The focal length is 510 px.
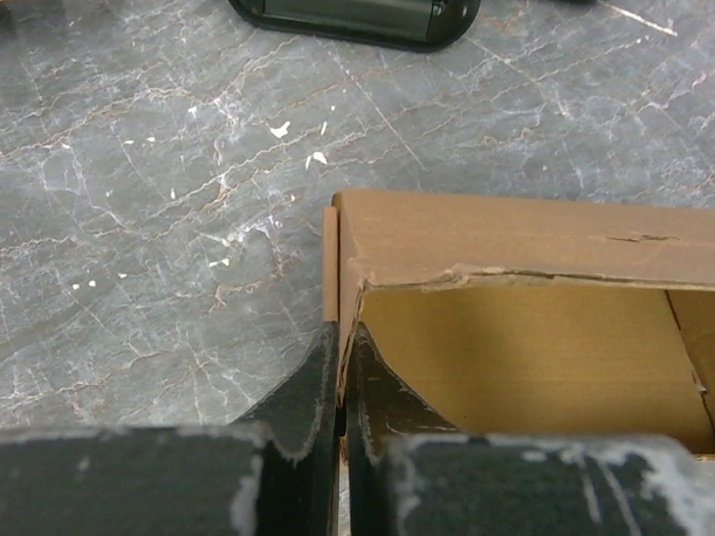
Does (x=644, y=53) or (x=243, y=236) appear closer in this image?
(x=243, y=236)

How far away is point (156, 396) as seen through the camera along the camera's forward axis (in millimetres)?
219

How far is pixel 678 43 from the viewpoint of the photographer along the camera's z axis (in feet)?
1.03

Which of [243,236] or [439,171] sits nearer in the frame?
[243,236]

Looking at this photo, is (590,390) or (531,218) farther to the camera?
(590,390)

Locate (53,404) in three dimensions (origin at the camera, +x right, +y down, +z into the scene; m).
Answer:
(-0.131, 0.058, 0.213)

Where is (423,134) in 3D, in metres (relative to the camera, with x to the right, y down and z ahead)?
(0.035, -0.072, 0.273)

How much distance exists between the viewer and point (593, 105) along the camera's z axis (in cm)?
29.2

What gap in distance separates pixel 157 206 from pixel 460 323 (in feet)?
0.52

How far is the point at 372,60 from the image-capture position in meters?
0.28

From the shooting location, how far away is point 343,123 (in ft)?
0.88

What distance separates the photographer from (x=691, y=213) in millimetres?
215

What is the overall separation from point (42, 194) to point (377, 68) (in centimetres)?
18.3

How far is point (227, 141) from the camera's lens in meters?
0.26

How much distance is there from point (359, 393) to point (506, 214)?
0.12 metres

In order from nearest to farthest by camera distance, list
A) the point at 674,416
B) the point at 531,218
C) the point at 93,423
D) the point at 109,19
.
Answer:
the point at 531,218
the point at 93,423
the point at 674,416
the point at 109,19

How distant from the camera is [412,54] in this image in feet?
0.94

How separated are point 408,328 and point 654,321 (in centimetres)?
12.5

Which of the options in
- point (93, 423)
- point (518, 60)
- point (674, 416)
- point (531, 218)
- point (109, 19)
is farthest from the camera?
point (518, 60)

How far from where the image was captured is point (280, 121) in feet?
0.87

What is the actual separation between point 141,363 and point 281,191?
104mm

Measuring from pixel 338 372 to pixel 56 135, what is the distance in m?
0.22

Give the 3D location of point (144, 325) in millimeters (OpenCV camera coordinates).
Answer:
(-97, 26, 227)
